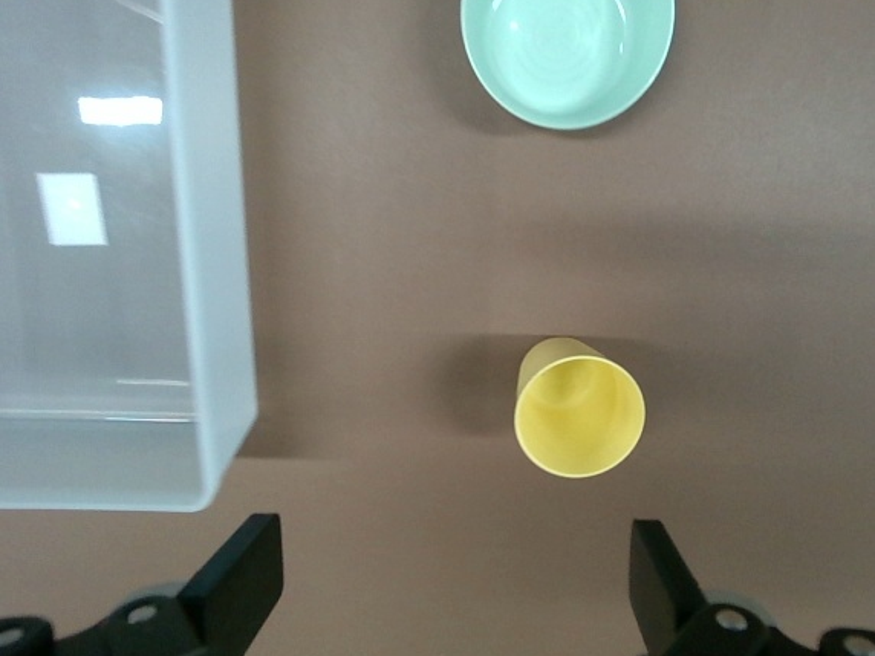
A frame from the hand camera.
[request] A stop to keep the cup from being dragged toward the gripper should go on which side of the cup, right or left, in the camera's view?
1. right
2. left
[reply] 2.
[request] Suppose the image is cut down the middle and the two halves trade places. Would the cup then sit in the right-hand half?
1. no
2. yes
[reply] 1.
